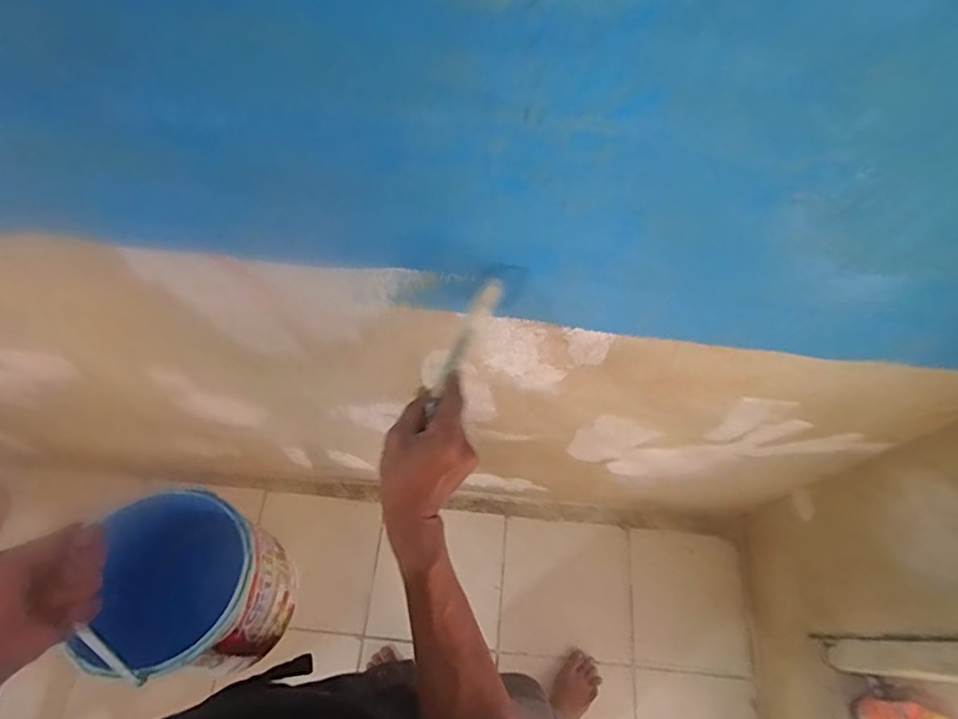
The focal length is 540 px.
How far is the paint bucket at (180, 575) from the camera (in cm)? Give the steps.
Opposite edges: (68, 636), (282, 636)
Physical size ≈ 22.9 cm
Size in pixels = 282 − 68 = 214 px
Depth = focal length × physical size ÷ size in pixels = 540 × 22.9 ÷ 214 = 57.8 cm
